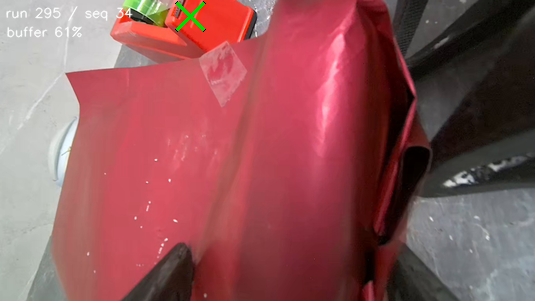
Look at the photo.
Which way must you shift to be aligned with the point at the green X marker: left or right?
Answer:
left
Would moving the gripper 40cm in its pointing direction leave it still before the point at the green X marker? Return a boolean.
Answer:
False
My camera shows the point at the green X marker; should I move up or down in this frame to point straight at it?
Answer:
up
